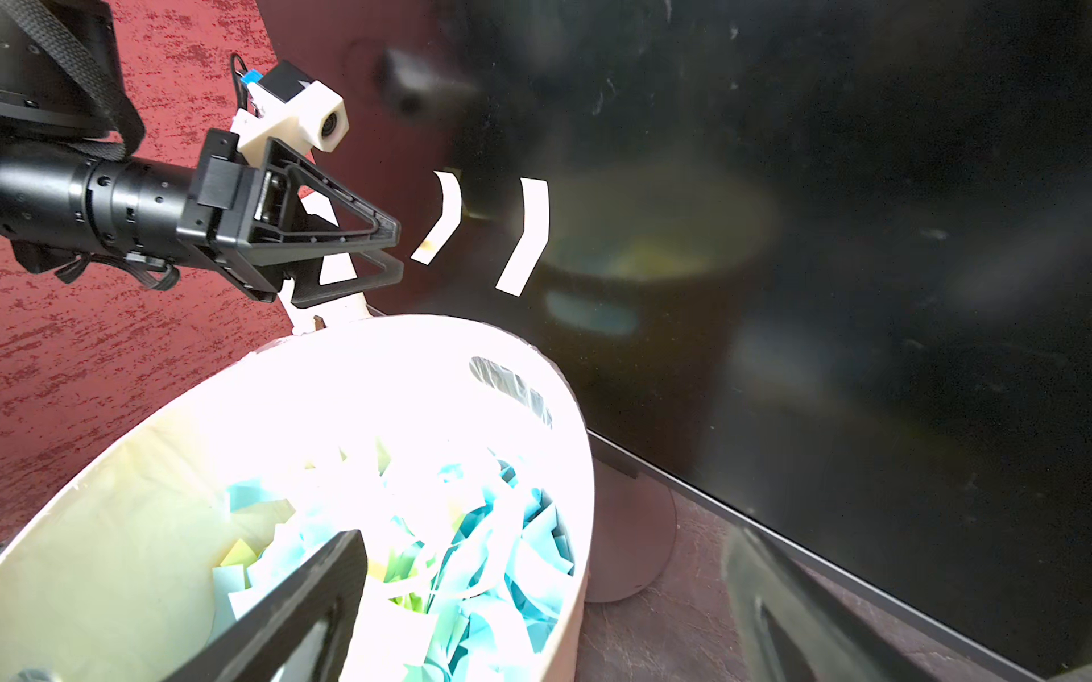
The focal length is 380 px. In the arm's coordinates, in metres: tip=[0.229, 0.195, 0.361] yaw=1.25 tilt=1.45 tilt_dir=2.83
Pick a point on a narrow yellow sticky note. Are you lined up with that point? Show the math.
Narrow yellow sticky note: pixel (240, 555)
Where the gripper would land if lowered straight down: (555, 648)
Offset right in the picture: about -0.223 m
Offset up in the picture: about 0.092 m
Picture right, in the arm's axes = (cos(yaw), sin(yaw)) = (cos(1.25), sin(1.25)) = (0.315, 0.949)
Picture up, in the arm's axes = (-sin(yaw), cos(yaw)) = (-0.949, 0.315)
Move = offset right * picture right + offset up * picture up = -0.223 * (0.315, 0.949) + 0.092 * (-0.949, 0.315) = (-0.158, -0.183) m
Target = tip + move = (0.229, 0.195) + (-0.158, -0.183) = (0.071, 0.012) m
Length of the move = sqrt((-0.158)^2 + (-0.183)^2) = 0.242 m
Lined up (within 0.02 m)? 0.242 >= 0.02, so no
